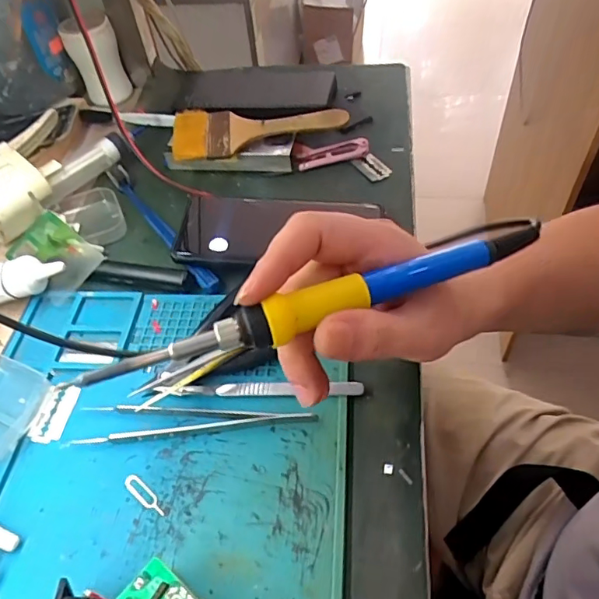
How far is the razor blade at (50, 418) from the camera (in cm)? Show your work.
Edge pixels: (70, 386), (44, 444)
Physical size across the line of sight ~ 4.2 cm
Apparent size = sqrt((70 - 44)**2 + (444 - 386)**2) = 64 px
Focal length ~ 510 px
Depth = focal length * physical size / apparent size = 510 * 4.2 / 64 = 33.5 cm
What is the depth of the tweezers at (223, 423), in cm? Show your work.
Edge pixels: (69, 443), (318, 415)
Physical size across the line of sight ~ 15.8 cm
Apparent size = sqrt((318 - 69)**2 + (443 - 415)**2) = 251 px
Depth = focal length * physical size / apparent size = 510 * 15.8 / 251 = 32.1 cm
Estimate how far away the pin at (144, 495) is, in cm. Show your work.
Edge pixels: (127, 476), (164, 516)
Physical size across the line of sight ~ 3.2 cm
Apparent size = sqrt((164 - 127)**2 + (516 - 476)**2) = 54 px
Depth = focal length * physical size / apparent size = 510 * 3.2 / 54 = 30.2 cm
